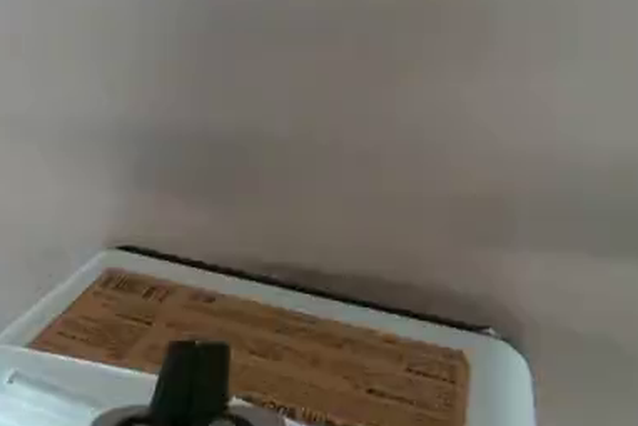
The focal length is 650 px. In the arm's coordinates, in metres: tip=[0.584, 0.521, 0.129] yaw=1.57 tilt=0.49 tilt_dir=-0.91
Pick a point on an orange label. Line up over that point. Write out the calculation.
Orange label: pixel (314, 370)
Going straight down, the gripper lands at: (334, 168)
Gap right in the picture: about 0.011 m (measured in the arm's xy plane; from this camera angle, the point appears left of the landing spot)
Gap up in the picture: about -0.053 m
Picture right, in the arm's axes = (cos(yaw), sin(yaw)) = (cos(1.57), sin(1.57)) = (0.001, 1.000)
Picture up, in the arm's axes = (-sin(yaw), cos(yaw)) = (-1.000, 0.001)
Move = gap right * picture right + gap up * picture up = 0.011 * (0.001, 1.000) + (-0.053) * (-1.000, 0.001) = (0.053, 0.011) m
Target = tip + move = (0.584, 0.521) + (0.053, 0.011) = (0.637, 0.532) m
Distance to move = sqrt(0.053^2 + 0.011^2) = 0.054 m
Lined up before moving (within 0.02 m)? 0.054 >= 0.02, so no
